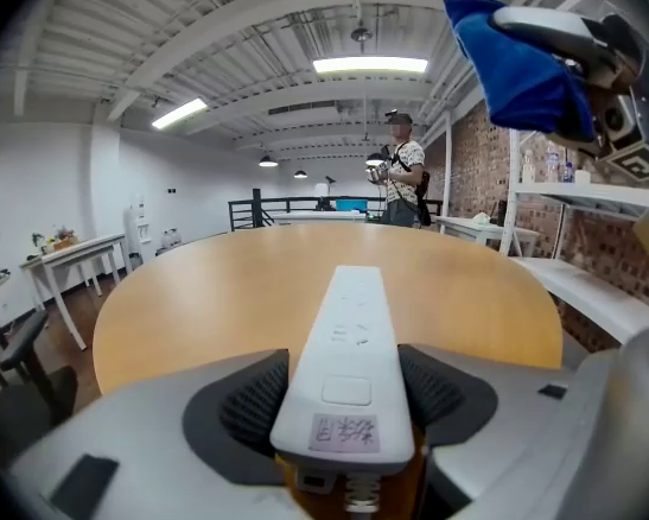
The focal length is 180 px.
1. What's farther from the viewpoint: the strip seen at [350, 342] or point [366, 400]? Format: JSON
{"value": "strip seen at [350, 342]"}
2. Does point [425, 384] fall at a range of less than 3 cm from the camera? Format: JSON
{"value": false}
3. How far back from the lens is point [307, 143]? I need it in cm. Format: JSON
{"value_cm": 452.6}
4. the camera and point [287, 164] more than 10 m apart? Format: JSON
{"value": false}
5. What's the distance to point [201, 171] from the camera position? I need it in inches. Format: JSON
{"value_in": 136.3}
